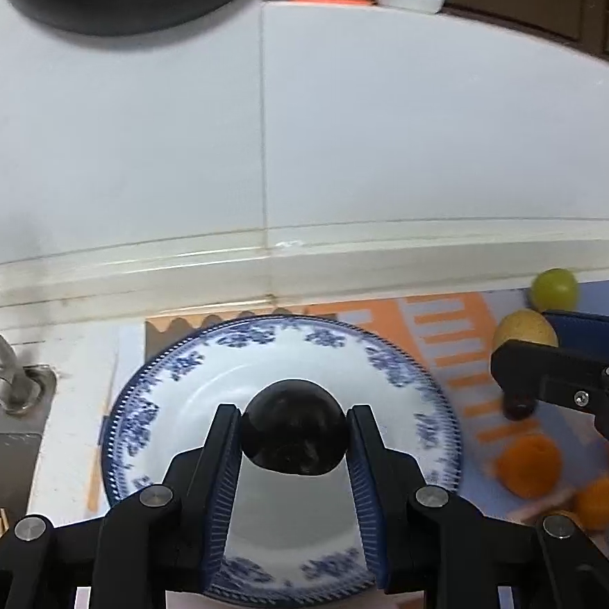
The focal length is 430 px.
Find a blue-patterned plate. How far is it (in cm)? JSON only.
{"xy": [292, 553], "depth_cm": 19.4}
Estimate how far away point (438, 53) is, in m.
0.280
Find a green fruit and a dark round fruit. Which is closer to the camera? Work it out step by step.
Green fruit: at (554, 289), depth ≈ 33.2 cm
Dark round fruit: at (292, 427), depth ≈ 11.0 cm
Comparison: 11.0 < 33.2
Answer: dark round fruit
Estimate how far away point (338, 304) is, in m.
0.361
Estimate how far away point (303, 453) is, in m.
0.109
